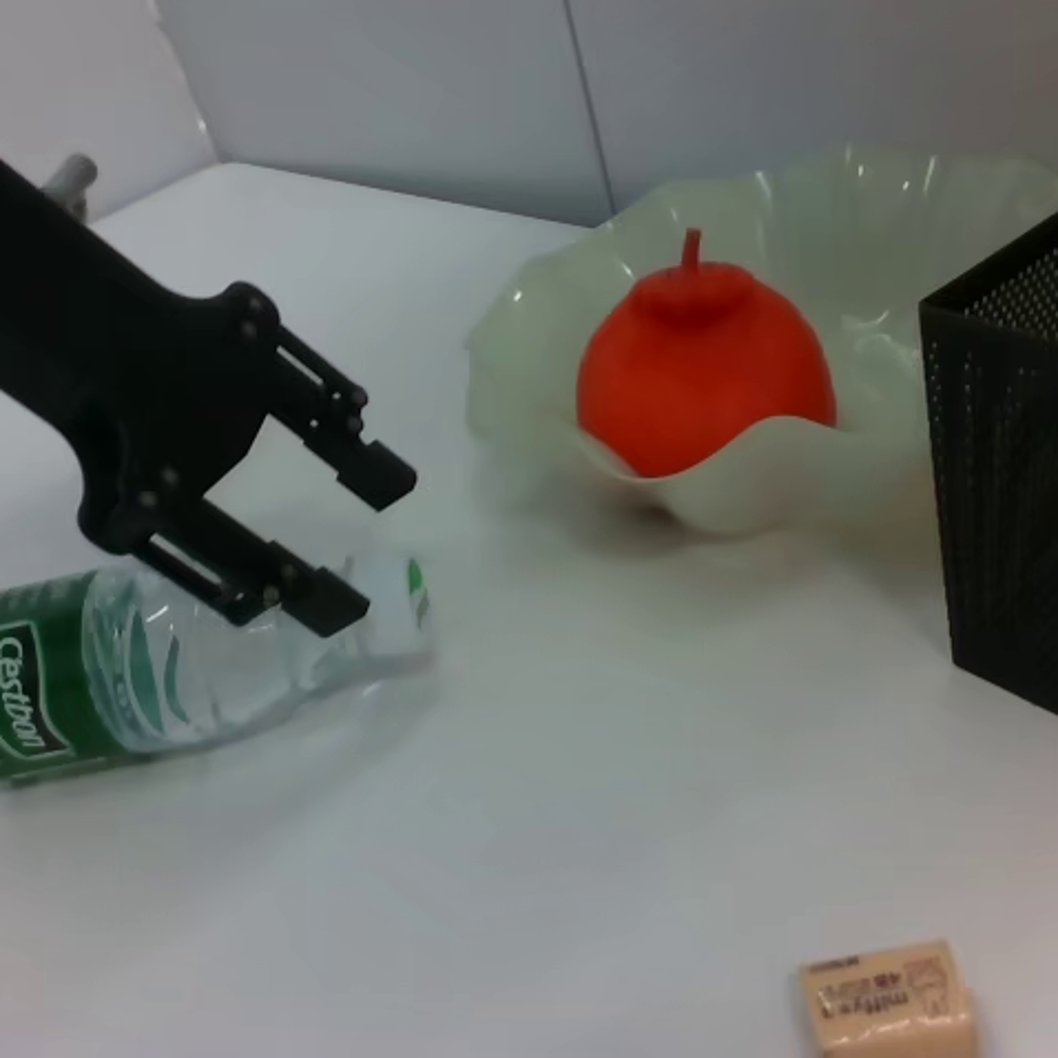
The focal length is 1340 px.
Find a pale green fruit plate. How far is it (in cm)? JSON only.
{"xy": [868, 182], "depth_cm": 51.1}
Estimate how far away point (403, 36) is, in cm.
74.7
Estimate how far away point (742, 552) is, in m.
0.43
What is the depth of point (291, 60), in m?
0.84
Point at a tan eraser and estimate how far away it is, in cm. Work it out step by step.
Pixel: (888, 999)
Edge pixels: (809, 1024), (970, 996)
Apparent span = √((970 - 809)² + (1024 - 996)²) = 163 px
True span ≈ 3.2 cm
Depth = focal length · true span / apparent span = 1340 · 3.2 / 163 = 26.3 cm
